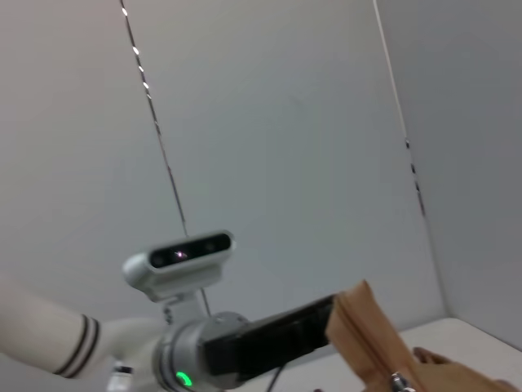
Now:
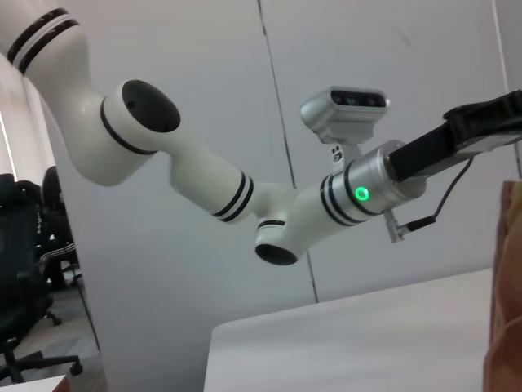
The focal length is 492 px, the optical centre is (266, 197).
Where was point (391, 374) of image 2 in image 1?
out of view
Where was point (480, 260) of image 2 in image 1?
[395, 323]
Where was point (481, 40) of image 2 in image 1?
[374, 101]
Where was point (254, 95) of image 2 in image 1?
[142, 174]
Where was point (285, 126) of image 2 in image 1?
[180, 203]
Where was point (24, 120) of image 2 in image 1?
out of view
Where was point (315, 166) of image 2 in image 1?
hidden
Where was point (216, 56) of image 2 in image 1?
[96, 136]
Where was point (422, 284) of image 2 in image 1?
[337, 358]
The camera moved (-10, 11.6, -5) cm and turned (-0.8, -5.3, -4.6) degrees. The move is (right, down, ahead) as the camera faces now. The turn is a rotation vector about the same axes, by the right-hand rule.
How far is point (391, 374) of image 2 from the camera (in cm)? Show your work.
Match in image 1: out of view, so can't triangulate
Estimated depth ≈ 57.6 cm
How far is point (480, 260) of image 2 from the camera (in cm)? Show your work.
Match in image 1: (395, 323)
Lens distortion: small
With the camera's turn undone = (395, 323) rotated by (0.8, 5.3, 4.6) degrees = (434, 331)
Disparity in y = 331 - 260 = 71 px
Pixels from centre = 331 - 197 = 134 px
Depth = (focal length × move down - pixels from centre × move ahead) / disparity = (492 × 11.6 - 134 × (-5)) / 71 = (5707.2 - (-670)) / 71 = 6377.2 / 71 = 89.8 cm
